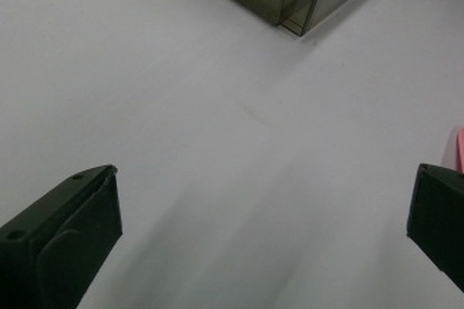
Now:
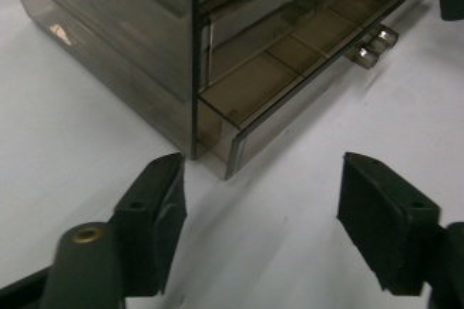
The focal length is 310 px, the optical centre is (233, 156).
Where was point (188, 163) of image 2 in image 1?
[270, 30]
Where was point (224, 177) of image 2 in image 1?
[299, 34]
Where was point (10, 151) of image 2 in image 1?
[147, 19]
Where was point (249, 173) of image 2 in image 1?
[314, 37]
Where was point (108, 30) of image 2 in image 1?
out of view
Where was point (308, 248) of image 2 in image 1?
[359, 81]
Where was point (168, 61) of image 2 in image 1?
out of view
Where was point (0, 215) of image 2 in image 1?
[152, 54]
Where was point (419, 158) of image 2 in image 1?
[436, 34]
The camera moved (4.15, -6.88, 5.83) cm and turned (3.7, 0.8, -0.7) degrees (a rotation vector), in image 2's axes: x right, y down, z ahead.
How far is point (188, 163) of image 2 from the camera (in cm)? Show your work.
In image 1: (270, 30)
Lens distortion: small
Corrected for the turn = (270, 30) rotated by (-3.7, -0.8, 0.7) degrees = (266, 53)
Parallax in y = 53 - 163 = -110 px
Pixels from centre = 53 - 156 = -103 px
Depth = (focal length * move down - pixels from centre * move ahead) / parallax = (310 * (-6.88) - (-103) * 5.83) / (-110) = (-2132.8 - (-600.49)) / (-110) = -1532.31 / (-110) = 13.9 cm
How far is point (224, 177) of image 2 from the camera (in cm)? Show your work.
In image 1: (299, 34)
Lens distortion: small
Corrected for the turn = (299, 34) rotated by (-3.7, -0.8, 0.7) degrees = (294, 58)
Parallax in y = 58 - 177 = -119 px
Pixels from centre = 58 - 156 = -98 px
Depth = (focal length * move down - pixels from centre * move ahead) / parallax = (310 * (-6.88) - (-98) * 5.83) / (-119) = (-2132.8 - (-571.34)) / (-119) = -1561.46 / (-119) = 13.1 cm
